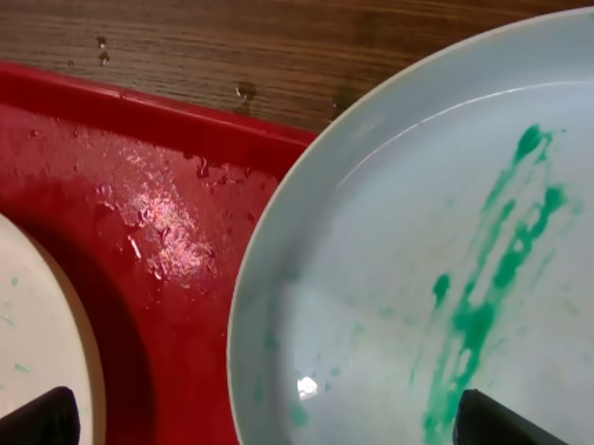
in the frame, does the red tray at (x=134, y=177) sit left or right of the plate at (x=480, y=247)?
left
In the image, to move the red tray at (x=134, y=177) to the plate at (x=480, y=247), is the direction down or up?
down
